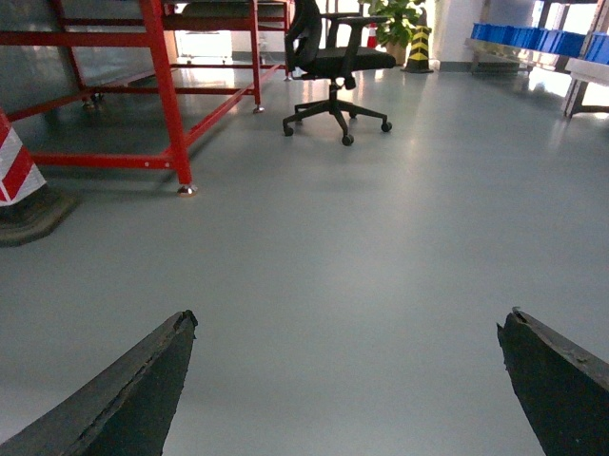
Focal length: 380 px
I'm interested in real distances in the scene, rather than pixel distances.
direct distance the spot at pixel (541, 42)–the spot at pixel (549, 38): 8.9 centimeters
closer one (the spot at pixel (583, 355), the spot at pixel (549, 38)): The spot at pixel (583, 355)
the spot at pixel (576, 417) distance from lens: 7.4 centimeters
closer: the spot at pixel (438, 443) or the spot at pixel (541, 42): The spot at pixel (438, 443)
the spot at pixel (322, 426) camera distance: 69.9 centimeters
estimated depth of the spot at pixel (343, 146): 203.5 centimeters
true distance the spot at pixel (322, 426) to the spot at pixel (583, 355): 70.2 centimeters
